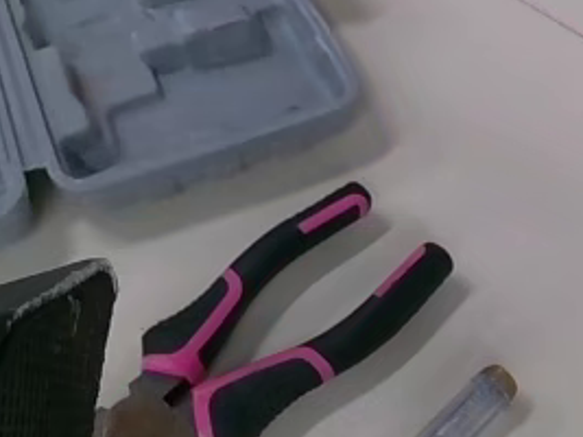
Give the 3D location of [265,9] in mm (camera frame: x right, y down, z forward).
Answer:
(-11, -91, 373)

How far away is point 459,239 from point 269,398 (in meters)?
0.091

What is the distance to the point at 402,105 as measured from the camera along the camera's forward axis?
341 mm

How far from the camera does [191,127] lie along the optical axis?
0.339 m

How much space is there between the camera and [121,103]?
34.4cm

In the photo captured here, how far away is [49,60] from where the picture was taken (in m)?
0.347

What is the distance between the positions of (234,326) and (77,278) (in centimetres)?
18.3

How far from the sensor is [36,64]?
1.142ft

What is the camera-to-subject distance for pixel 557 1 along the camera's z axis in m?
0.376

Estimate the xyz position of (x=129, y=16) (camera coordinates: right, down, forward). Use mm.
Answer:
(-71, -89, 377)

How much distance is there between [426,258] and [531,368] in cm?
4.8

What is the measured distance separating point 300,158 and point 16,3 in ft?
0.483

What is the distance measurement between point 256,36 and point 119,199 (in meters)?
0.099

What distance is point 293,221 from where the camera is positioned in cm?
29.4

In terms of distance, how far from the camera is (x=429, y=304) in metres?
0.282

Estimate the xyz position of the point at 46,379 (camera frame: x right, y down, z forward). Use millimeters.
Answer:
(-23, 15, 81)

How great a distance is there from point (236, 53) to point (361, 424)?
0.173 m

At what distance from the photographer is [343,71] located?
0.339 m
